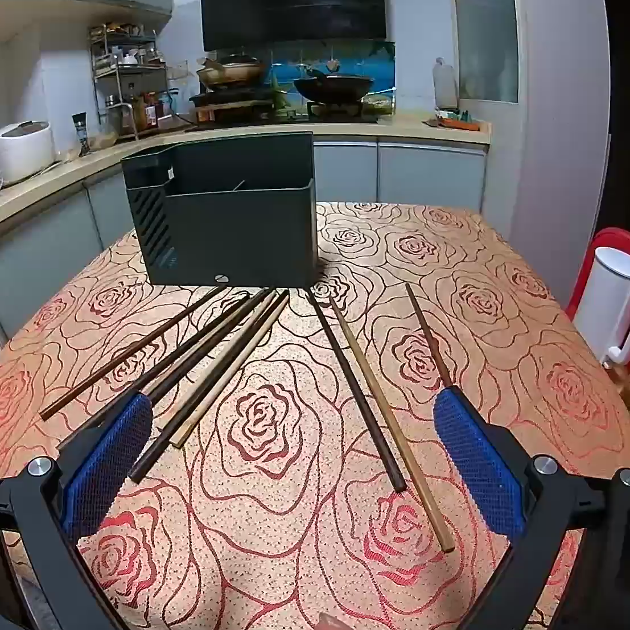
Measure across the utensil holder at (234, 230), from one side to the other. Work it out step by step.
True size ≈ 16.9 cm
Edge pixels: (217, 139), (223, 286)
Size in pixels = √((223 - 217)² + (286 - 139)²) = 147 px
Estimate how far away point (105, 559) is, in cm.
14.3
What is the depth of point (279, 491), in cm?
19.2
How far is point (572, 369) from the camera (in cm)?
24.5
